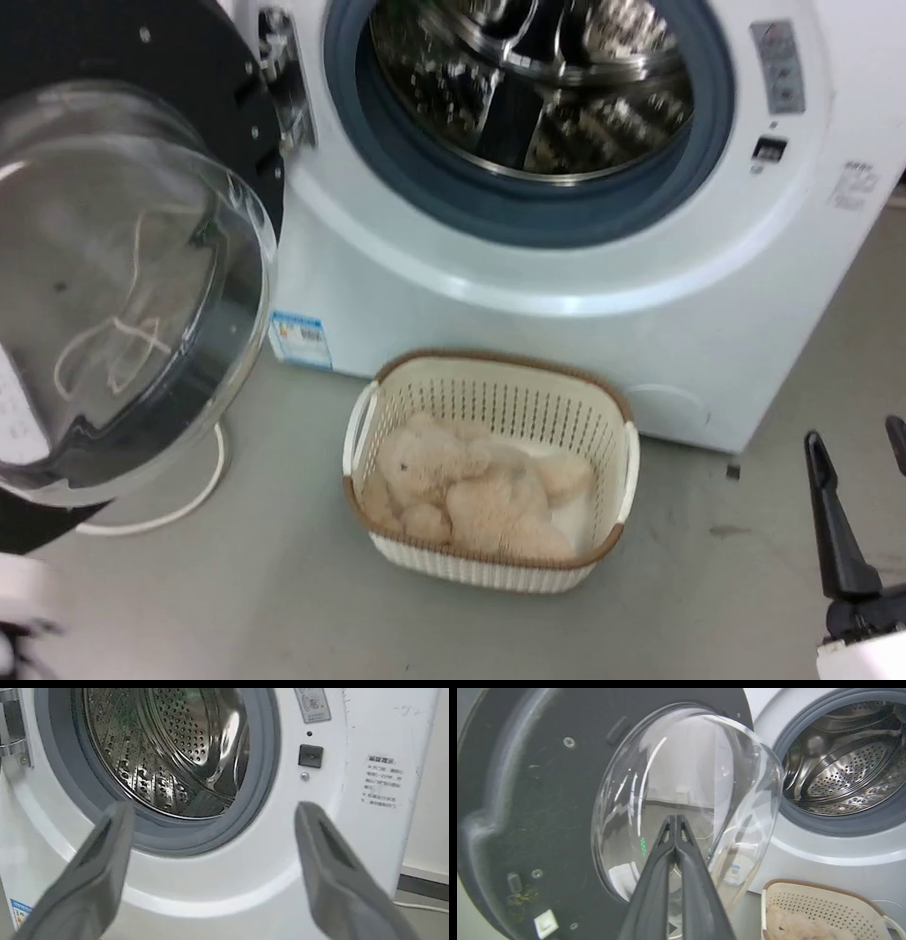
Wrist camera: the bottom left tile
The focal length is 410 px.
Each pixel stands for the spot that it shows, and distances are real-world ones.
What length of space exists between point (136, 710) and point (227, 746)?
209 mm

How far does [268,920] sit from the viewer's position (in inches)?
19.10

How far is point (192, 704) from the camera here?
0.793 m

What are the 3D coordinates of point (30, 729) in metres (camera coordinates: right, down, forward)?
(-0.273, -0.119, 0.549)

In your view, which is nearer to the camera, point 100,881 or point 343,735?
point 100,881

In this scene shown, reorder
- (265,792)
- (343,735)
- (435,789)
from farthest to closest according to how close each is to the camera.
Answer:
1. (435,789)
2. (265,792)
3. (343,735)

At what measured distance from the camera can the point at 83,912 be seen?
0.265ft

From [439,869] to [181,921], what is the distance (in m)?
0.673

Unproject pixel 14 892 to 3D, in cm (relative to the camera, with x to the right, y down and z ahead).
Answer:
(-37.0, 13.8, 69.9)

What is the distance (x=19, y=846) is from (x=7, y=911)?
35.2 centimetres

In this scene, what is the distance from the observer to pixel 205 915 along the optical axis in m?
0.527

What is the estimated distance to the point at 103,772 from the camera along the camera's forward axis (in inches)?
23.95

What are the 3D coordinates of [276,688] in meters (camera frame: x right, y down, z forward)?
(0.051, -0.122, 0.385)

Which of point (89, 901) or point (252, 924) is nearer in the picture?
point (89, 901)

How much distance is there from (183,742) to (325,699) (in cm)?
49.4

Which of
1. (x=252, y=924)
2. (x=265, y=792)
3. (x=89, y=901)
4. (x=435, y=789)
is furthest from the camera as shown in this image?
(x=435, y=789)

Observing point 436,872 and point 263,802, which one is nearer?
point 263,802

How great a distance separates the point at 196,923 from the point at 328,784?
0.855 ft

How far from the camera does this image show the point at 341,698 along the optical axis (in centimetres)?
36.0

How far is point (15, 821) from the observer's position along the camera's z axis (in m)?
0.618

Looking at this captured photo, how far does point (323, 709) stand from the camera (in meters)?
0.376

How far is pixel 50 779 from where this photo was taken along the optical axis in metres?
0.574

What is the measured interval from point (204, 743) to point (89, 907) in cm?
78.6
